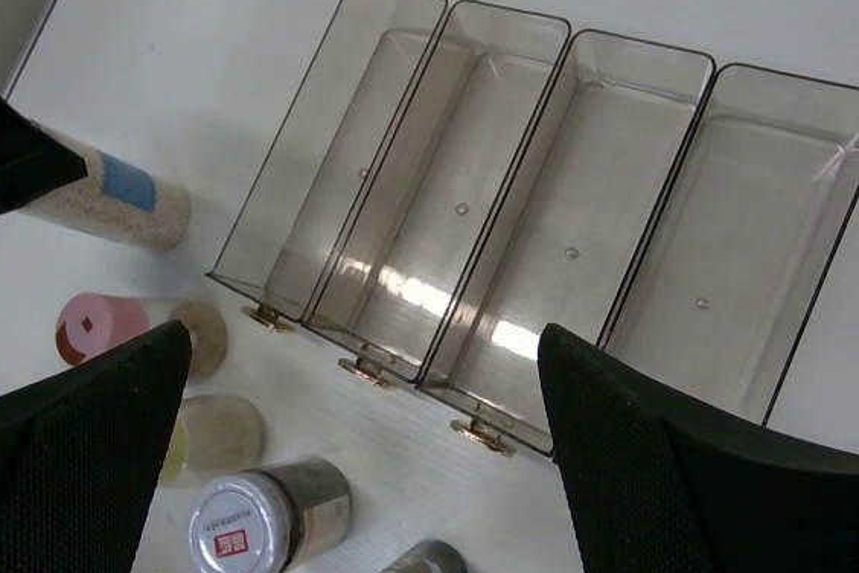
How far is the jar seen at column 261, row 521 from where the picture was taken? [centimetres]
31.1 centimetres.
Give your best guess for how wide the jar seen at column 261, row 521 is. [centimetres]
5.7 centimetres.
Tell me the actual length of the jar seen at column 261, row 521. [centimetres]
10.6 centimetres.
